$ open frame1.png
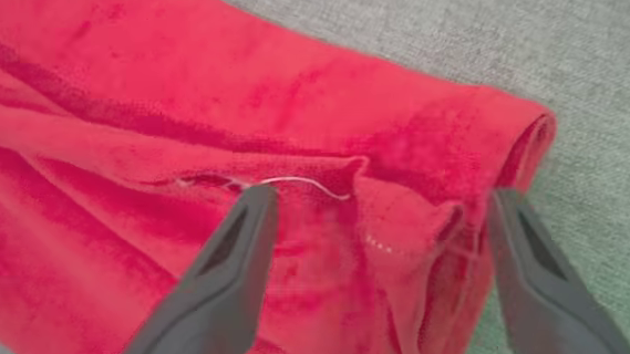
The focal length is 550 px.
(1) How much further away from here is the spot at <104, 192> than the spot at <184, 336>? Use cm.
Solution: I'd say 8.0 centimeters.
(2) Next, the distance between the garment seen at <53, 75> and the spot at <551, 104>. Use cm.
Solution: About 14.2 centimeters apart.
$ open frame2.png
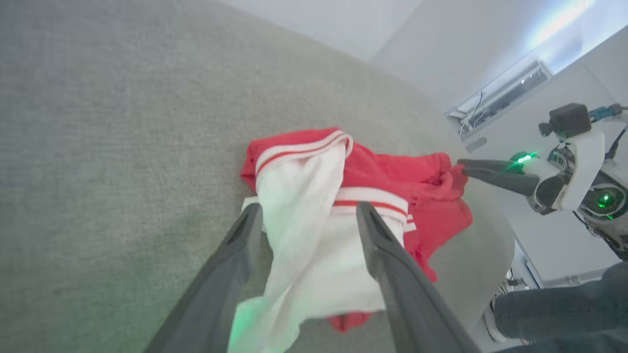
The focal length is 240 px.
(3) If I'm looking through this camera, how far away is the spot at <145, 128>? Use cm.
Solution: Approximately 14.5 centimeters.
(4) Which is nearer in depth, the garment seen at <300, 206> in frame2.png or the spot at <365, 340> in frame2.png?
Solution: Closer: the garment seen at <300, 206> in frame2.png
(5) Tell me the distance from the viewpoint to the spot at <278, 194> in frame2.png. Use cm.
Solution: 13.3 centimeters, roughly.
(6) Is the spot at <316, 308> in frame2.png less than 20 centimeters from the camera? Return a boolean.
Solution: True
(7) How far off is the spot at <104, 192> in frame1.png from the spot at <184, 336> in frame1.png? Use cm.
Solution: Estimated: 9.1 centimeters.
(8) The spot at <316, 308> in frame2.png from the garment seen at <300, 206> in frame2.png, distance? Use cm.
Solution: Just about 5.3 centimeters.
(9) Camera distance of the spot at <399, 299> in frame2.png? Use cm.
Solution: Roughly 6.5 centimeters from the viewpoint.
